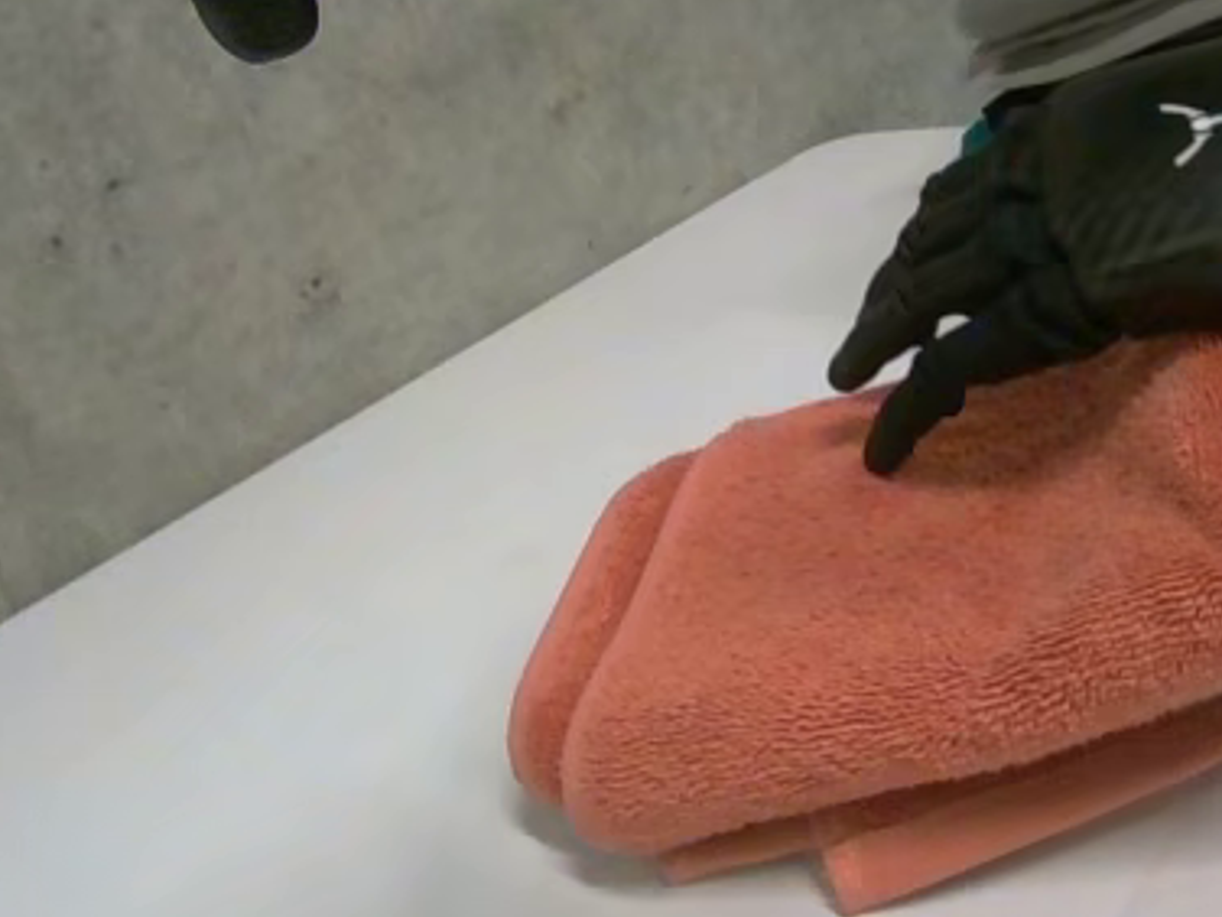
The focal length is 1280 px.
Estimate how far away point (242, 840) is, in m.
0.384
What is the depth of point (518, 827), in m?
0.352
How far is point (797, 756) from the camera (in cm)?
28.8
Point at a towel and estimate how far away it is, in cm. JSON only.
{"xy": [1018, 609], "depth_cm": 28.8}
